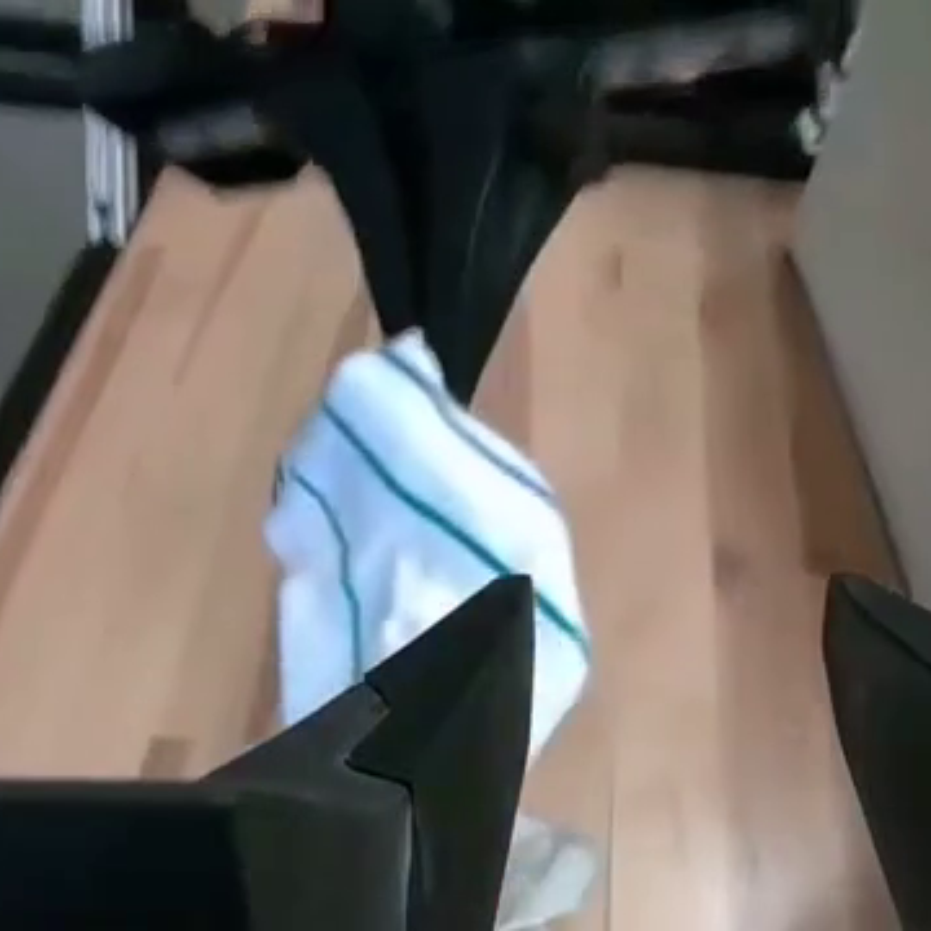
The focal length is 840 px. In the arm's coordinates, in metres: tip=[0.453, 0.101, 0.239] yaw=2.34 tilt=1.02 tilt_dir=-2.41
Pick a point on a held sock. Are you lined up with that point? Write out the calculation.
Held sock: at (430, 554)
Going straight down, the gripper lands at: (580, 928)
Error right in the picture ≈ -0.039 m
Error up in the picture ≈ 0.033 m
Picture right, in the arm's axes = (cos(yaw), sin(yaw)) = (cos(2.34), sin(2.34)) = (-0.696, 0.718)
Picture up, in the arm's axes = (-sin(yaw), cos(yaw)) = (-0.718, -0.696)
Move = error right * picture right + error up * picture up = -0.039 * (-0.696, 0.718) + 0.033 * (-0.718, -0.696) = (0.003, -0.051) m
Target = tip + move = (0.453, 0.101) + (0.003, -0.051) = (0.456, 0.050) m
Distance to move = sqrt(0.003^2 + (-0.051)^2) = 0.051 m
Lined up (within 0.02 m)? 0.051 >= 0.02, so no
